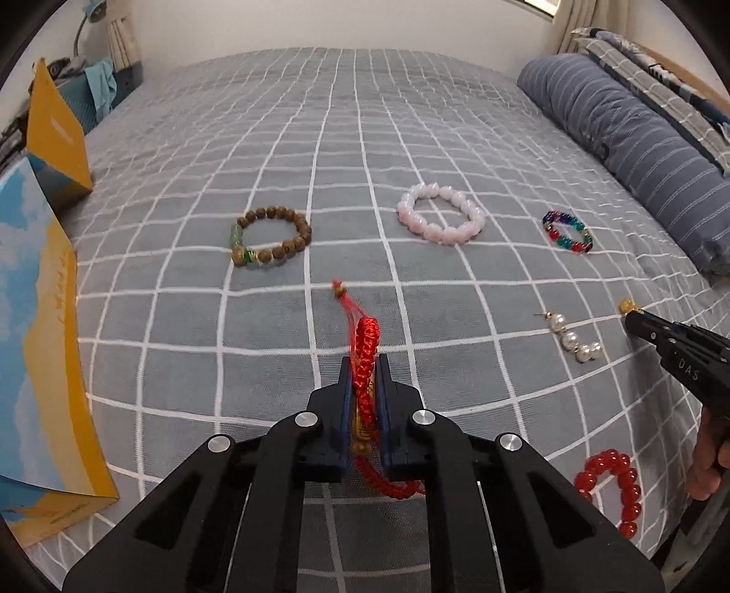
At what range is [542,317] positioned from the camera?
0.509 feet

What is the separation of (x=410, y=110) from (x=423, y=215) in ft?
1.132

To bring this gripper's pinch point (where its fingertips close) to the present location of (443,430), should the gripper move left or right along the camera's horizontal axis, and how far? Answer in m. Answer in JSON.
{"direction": "right", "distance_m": 0.022}

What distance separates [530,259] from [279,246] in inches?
7.09

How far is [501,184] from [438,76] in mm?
639

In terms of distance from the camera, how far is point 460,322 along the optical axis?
149mm

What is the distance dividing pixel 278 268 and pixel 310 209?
6.3 cm

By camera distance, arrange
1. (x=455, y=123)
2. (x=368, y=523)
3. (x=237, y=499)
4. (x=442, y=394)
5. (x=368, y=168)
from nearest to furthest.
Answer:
1. (x=237, y=499)
2. (x=368, y=523)
3. (x=442, y=394)
4. (x=368, y=168)
5. (x=455, y=123)

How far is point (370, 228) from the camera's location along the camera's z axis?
0.187 m

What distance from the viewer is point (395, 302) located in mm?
152

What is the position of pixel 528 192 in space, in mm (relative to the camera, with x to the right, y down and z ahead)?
(183, -119, 256)

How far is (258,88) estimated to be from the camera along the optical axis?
0.485 m

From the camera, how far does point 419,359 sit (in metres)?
0.136

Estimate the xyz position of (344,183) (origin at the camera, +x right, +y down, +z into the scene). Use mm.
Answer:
(-16, -99, 225)

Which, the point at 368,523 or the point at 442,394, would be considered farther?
the point at 442,394

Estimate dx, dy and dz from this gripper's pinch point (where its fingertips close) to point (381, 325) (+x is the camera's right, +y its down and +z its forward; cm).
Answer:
(1.0, -2.2, 1.5)

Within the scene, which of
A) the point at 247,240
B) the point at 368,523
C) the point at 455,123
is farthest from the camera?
the point at 455,123

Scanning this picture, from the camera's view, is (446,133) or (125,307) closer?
(125,307)

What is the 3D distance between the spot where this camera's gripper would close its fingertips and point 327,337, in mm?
25

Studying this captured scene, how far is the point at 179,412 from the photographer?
10.8cm

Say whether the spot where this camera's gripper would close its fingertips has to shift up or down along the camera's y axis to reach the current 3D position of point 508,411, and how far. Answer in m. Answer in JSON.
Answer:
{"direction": "down", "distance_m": 0.022}

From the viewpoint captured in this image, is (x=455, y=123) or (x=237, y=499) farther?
(x=455, y=123)

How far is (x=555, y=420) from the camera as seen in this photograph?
118 millimetres

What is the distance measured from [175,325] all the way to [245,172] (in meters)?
0.168

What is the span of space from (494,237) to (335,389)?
0.170 meters

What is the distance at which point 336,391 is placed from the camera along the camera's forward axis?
0.092 metres

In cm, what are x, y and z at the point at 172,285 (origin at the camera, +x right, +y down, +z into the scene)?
(-11.9, -0.9, 14.6)
